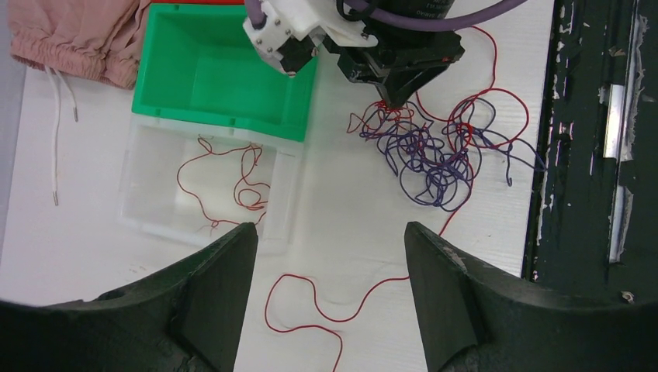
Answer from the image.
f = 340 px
Operator: Of the point at (36, 36) and the point at (529, 327), which sits deeper in the scene?
Robot: the point at (36, 36)
Operator: Roughly how far is the point at (529, 327) from the point at (310, 165) in the actual scene?
Robot: 33.8 cm
Operator: Is it the case that the point at (310, 165) lies farther from the camera than the point at (10, 172)? (Y/N)
Robot: N
Operator: For this image, determine the depth of the point at (103, 115).
Robot: 46.2 cm
Operator: Compared with the point at (130, 300), is the point at (549, 18) closer to the camera? (Y/N)
Robot: N
Operator: Estimate, in the real 3D scene, the distance from the point at (130, 300) to the point at (549, 18).
Robot: 41.4 cm
